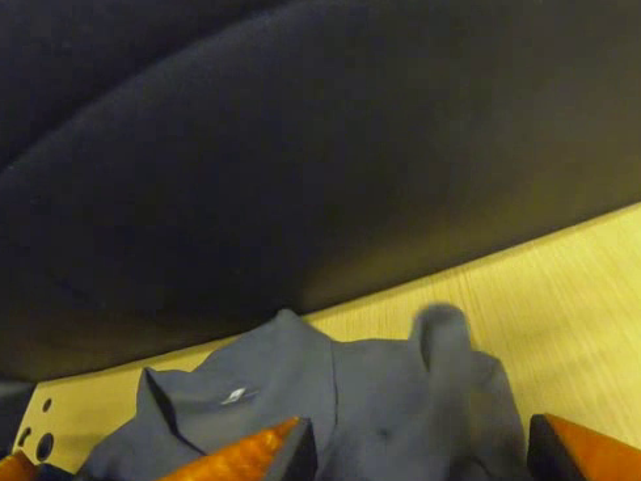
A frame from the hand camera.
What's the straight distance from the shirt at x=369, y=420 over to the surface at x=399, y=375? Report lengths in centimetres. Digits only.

3.8

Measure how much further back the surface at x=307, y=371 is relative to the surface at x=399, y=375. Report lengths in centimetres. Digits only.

4.3

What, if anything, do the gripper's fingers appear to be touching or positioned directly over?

The grey fabric

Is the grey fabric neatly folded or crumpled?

Crumpled

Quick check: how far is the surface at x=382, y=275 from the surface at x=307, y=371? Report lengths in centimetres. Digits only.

9.6

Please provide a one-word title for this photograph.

Laundry

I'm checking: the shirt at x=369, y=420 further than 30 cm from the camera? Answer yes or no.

No

